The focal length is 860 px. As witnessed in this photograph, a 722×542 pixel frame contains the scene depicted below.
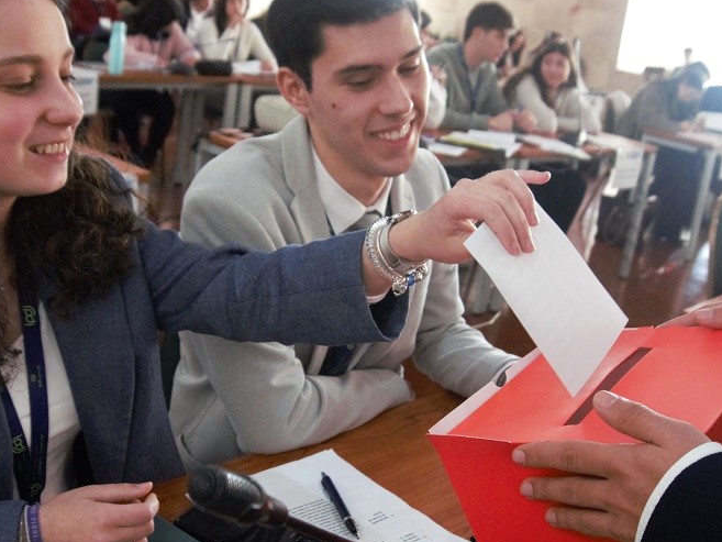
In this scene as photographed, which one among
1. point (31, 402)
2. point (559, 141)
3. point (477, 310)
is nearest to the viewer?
point (31, 402)

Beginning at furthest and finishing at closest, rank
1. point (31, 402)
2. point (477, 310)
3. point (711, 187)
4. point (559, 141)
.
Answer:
point (711, 187), point (559, 141), point (477, 310), point (31, 402)

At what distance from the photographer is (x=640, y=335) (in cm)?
103

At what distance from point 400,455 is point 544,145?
452 cm

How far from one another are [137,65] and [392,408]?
539cm

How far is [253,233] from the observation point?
5.05 feet

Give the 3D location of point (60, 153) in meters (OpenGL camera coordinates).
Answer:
(-0.42, 0.16, -1.17)

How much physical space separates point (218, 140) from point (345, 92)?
327cm

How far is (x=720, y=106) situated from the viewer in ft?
27.3

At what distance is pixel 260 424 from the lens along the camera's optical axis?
1376 mm

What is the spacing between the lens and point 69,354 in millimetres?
1220

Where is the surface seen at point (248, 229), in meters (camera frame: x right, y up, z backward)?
(-0.20, 0.07, -1.54)

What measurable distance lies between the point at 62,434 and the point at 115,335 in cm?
17

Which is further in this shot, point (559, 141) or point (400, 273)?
point (559, 141)

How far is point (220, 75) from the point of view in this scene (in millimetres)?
6528

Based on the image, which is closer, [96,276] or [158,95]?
[96,276]

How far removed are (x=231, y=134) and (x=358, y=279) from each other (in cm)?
374

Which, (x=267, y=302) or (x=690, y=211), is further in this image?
(x=690, y=211)

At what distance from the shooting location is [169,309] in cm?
133

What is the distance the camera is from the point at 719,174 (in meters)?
7.03

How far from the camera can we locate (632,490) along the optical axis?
29.7 inches

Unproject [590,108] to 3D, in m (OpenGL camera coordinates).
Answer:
(1.74, 1.24, -6.70)

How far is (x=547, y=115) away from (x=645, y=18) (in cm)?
479
